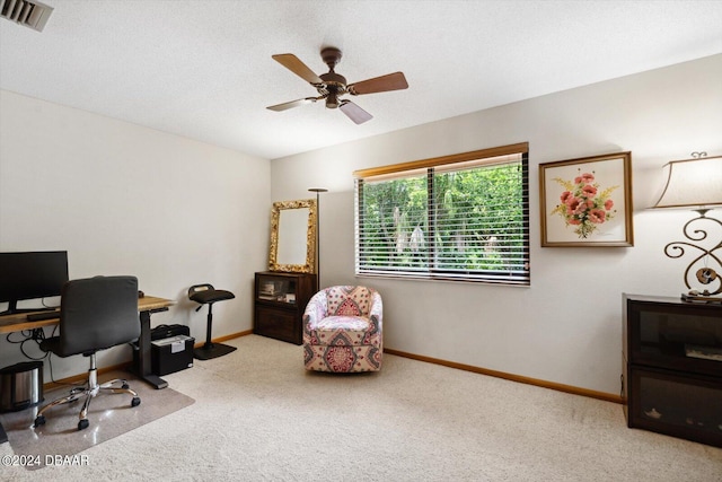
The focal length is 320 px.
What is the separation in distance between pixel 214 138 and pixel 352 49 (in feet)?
8.01

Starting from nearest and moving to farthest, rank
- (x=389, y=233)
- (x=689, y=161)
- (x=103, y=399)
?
1. (x=689, y=161)
2. (x=103, y=399)
3. (x=389, y=233)

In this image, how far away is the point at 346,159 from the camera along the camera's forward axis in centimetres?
406

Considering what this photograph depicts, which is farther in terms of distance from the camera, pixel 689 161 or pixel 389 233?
pixel 389 233

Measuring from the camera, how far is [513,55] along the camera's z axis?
2.19 m

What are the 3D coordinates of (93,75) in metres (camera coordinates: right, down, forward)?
(-2.00, -1.24, 2.43)

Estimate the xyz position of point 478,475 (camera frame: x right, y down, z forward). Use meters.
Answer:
(0.63, 1.26, 1.74)

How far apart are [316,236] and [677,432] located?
11.9 feet

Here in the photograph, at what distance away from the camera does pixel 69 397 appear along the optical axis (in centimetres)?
241

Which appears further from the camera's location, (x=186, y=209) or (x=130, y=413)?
(x=186, y=209)

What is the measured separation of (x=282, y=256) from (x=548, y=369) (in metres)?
3.39

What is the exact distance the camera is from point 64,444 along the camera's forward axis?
2016 millimetres

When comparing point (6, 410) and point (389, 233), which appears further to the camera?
point (389, 233)

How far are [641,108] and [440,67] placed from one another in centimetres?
157

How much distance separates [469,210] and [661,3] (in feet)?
6.15

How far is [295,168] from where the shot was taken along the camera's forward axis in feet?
15.0

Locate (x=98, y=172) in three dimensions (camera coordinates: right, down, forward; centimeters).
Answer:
(-255, -67, 315)

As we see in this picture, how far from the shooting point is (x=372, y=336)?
299 centimetres

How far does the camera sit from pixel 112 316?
2389 millimetres

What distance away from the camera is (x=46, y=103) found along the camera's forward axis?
2857 mm

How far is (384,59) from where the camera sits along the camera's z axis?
87.7 inches

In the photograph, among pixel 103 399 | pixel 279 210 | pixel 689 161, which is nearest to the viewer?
pixel 689 161

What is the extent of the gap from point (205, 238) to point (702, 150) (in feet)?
15.4
